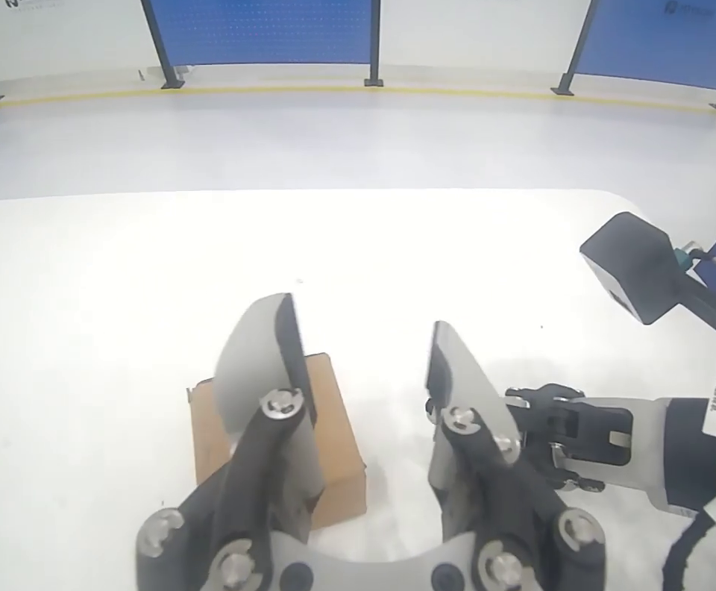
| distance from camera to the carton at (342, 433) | 19.1 cm. |
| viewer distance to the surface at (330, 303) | 36.9 cm. |
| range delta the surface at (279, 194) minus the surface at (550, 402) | 33.3 cm. |
